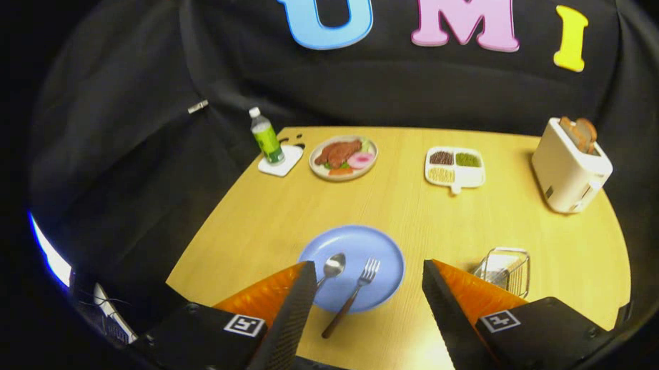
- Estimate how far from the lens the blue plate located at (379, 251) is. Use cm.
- It's 43.5 cm away.
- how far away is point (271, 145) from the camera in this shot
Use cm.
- Roughly 70.4 cm from the viewpoint.
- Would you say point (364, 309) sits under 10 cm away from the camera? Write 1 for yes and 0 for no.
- 0
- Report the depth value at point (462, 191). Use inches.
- I'd estimate 19.5 in.
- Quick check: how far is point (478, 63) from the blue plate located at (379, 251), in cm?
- Around 68.2 cm.
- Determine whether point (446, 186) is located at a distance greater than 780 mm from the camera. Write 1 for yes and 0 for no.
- 0
